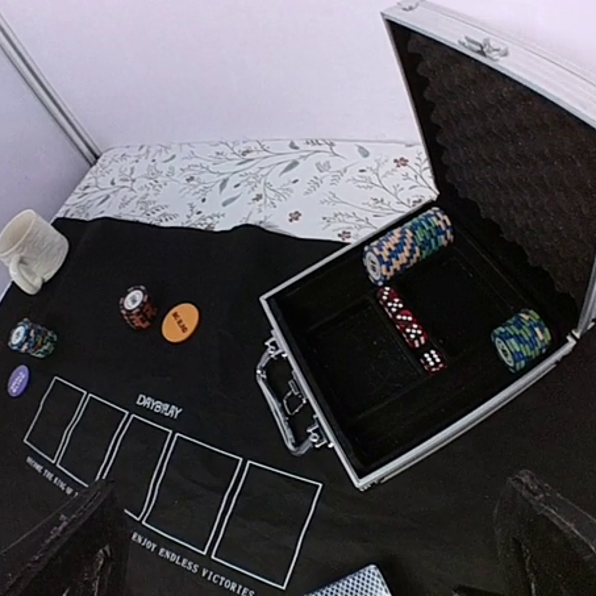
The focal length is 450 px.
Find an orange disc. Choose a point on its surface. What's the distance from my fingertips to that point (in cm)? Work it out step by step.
Where the fingertips would meet: pixel (312, 508), depth: about 9.3 cm
Orange disc: pixel (179, 325), depth: about 48.3 cm
Ahead = object depth - fingertip depth = 48.3 - 9.3 = 39.0 cm
Right of the fingertips: about -14.2 cm
Down from the fingertips: about 0.0 cm
Distance = sqrt(ahead^2 + right^2 + down^2) = sqrt(39.0^2 + (-14.2)^2 + 0.0^2) = 41.5 cm
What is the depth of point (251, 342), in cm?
44.1
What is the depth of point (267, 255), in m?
0.501
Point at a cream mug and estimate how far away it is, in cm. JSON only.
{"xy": [30, 246], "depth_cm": 58.2}
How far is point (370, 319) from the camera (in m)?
0.411
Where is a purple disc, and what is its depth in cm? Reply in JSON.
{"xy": [19, 379], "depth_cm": 52.1}
